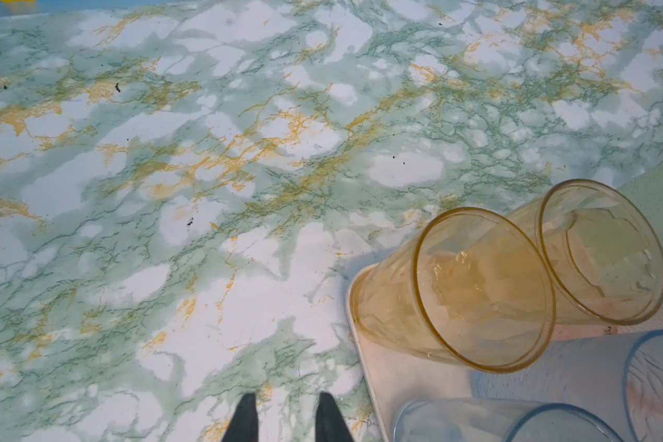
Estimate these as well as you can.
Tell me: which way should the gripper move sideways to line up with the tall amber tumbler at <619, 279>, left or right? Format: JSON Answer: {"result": "right"}
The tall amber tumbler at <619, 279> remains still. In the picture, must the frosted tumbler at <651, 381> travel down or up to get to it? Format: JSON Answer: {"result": "up"}
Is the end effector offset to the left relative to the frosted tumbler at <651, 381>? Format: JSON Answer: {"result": true}
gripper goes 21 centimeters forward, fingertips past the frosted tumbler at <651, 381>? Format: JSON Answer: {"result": true}
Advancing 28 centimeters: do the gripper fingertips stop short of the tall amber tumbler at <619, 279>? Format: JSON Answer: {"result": false}
